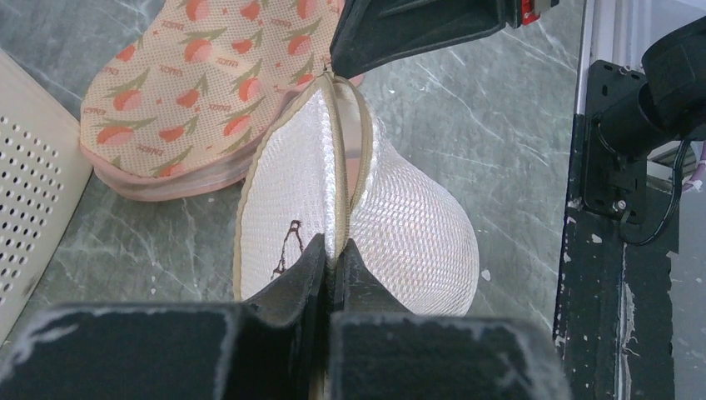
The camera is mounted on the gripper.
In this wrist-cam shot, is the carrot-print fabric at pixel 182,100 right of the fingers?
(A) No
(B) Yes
(A) No
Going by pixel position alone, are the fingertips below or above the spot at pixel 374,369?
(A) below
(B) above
(B) above
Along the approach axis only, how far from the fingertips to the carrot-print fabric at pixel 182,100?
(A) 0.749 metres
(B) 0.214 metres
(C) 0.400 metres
(B) 0.214 metres
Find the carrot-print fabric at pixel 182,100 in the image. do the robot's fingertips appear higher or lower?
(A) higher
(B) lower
(B) lower
